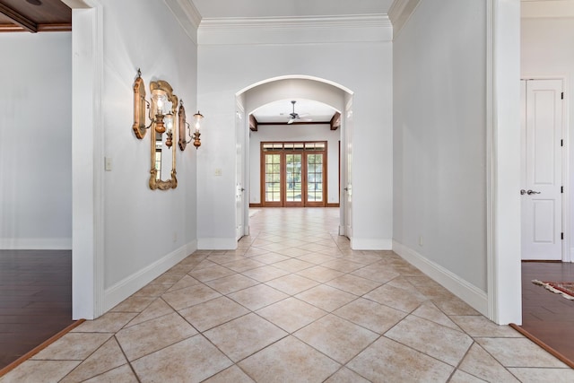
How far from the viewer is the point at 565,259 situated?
3553 mm

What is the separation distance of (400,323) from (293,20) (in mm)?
4229

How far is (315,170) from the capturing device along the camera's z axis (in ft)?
38.6

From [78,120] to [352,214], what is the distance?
3.67 meters

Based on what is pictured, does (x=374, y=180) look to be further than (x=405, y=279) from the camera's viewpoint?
Yes

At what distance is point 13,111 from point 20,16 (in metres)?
1.37

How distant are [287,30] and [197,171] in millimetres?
2634

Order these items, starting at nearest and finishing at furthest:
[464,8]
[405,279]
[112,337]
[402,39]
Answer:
[112,337]
[464,8]
[405,279]
[402,39]

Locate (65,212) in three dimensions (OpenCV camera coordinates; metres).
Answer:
(-3.53, 0.33, 4.25)

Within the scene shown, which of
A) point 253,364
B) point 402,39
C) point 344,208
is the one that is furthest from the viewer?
point 344,208

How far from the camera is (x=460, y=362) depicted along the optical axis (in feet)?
5.17

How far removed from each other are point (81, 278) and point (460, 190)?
131 inches

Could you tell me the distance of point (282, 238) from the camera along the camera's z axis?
5.39 metres

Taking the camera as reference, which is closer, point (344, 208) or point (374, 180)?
point (374, 180)

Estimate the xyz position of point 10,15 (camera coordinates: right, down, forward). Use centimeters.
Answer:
(-382, -243, 369)

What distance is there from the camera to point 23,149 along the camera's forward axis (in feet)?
13.7

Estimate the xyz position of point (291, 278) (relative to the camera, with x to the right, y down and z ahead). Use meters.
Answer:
(0.06, 0.99, 3.05)

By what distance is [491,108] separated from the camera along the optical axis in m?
2.08

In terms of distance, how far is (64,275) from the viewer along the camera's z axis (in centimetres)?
307

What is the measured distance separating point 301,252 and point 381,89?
2.86 meters

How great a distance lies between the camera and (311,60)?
421 cm

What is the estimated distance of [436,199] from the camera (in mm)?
2928

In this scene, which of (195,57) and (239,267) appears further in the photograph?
(195,57)
